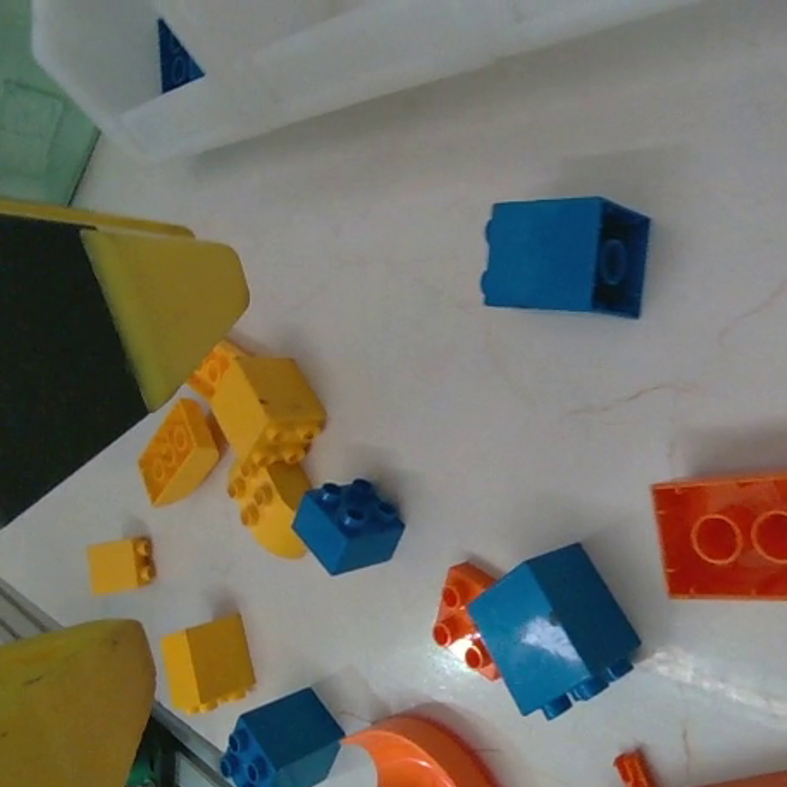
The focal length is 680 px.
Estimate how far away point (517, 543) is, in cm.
24.5
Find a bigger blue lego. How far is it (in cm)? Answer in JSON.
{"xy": [555, 629], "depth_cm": 19.8}
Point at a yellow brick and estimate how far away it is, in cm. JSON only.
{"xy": [210, 672], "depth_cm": 34.4}
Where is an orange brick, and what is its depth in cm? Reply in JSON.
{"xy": [780, 534], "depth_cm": 17.0}
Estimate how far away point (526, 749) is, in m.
0.246
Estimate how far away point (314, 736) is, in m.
0.305
